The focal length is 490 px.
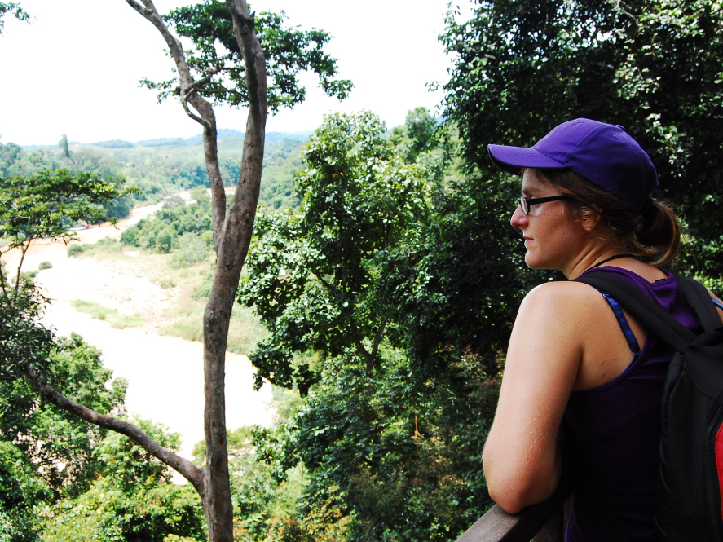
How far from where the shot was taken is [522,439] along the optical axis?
0.66 m

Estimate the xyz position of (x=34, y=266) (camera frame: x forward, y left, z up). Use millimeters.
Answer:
(47324, 32291, 481)

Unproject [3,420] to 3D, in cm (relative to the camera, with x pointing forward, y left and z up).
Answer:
(1213, 907, -380)

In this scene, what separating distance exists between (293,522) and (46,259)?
52.2 meters

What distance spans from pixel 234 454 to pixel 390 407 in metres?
9.01

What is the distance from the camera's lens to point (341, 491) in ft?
22.3

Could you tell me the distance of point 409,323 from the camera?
271 inches

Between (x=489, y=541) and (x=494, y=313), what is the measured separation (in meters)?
5.93

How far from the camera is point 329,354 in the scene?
10.3 metres

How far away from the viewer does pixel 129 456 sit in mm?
9924

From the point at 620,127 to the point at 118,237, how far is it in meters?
61.1

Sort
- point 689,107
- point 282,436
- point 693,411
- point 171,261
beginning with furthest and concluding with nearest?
1. point 171,261
2. point 282,436
3. point 689,107
4. point 693,411

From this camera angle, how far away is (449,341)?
21.6 ft

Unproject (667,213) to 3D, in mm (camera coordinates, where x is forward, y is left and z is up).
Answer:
(898, -557, 104)

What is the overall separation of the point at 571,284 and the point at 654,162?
206 inches

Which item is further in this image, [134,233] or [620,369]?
[134,233]

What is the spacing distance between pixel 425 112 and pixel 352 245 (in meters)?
12.7

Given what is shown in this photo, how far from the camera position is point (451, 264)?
633cm

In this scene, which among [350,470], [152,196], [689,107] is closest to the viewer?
[689,107]

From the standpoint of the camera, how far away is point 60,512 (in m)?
11.0

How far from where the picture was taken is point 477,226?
629 centimetres

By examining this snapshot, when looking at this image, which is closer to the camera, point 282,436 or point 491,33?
point 491,33

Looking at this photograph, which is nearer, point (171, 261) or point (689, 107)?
point (689, 107)
